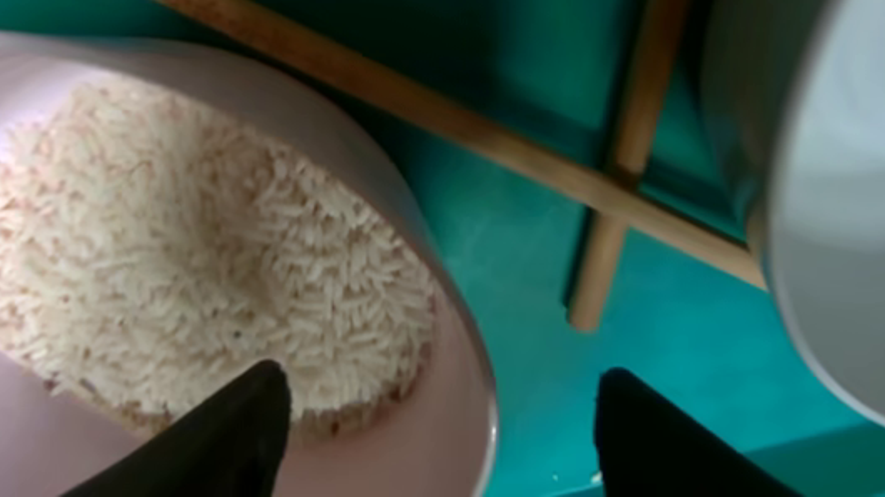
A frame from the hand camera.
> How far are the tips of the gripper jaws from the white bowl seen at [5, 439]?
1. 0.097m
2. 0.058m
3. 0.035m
1
